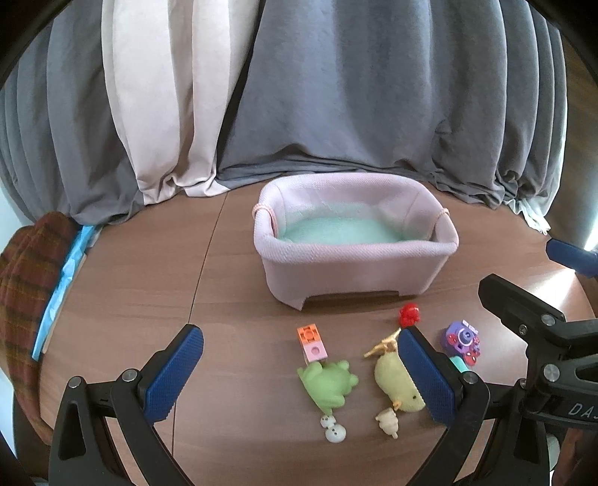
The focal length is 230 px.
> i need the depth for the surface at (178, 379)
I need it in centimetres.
7.7cm
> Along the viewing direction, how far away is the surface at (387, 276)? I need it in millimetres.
242mm
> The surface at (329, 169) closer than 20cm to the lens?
no
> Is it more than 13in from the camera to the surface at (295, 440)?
no
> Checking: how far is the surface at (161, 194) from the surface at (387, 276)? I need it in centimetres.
53.1cm
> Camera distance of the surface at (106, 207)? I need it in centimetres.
43.2cm
